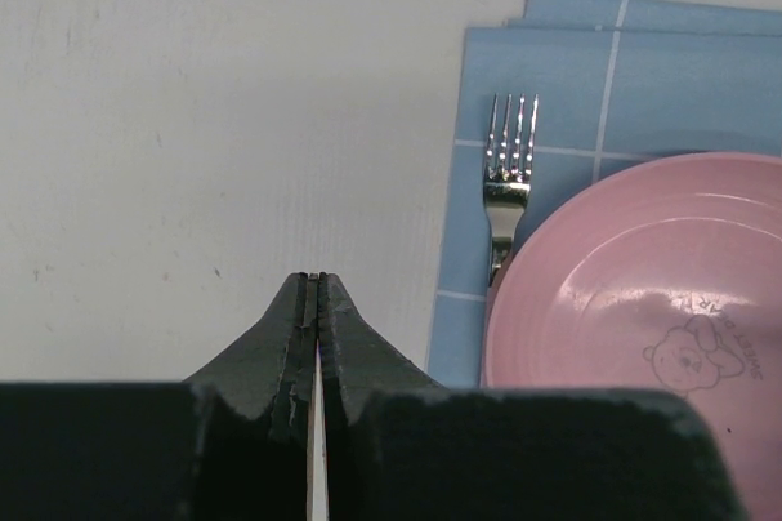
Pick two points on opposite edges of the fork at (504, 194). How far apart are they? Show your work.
Physical size ≈ 9.8 cm
Endpoints: (496, 287), (513, 102)
Apparent size = √((513 - 496)² + (287 - 102)²) = 186 px
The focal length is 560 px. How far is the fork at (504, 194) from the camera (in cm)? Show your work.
Depth = focal length · physical size / apparent size = 560 · 9.8 / 186 = 29.5 cm
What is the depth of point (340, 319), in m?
0.11
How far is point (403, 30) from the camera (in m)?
0.31
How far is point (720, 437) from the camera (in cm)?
26.6
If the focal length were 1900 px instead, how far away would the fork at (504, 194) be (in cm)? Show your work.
Depth = focal length · physical size / apparent size = 1900 · 9.8 / 186 = 100.1 cm
